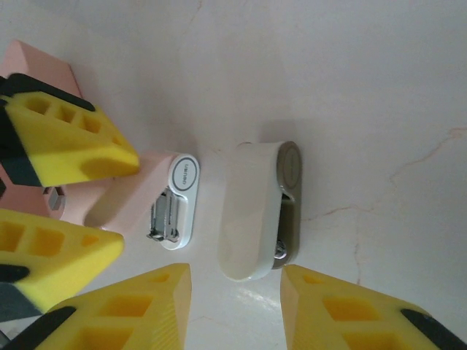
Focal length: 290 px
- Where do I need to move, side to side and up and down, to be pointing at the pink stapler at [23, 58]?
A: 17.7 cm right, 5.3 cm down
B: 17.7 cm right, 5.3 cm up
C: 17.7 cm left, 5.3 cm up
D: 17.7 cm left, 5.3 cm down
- C
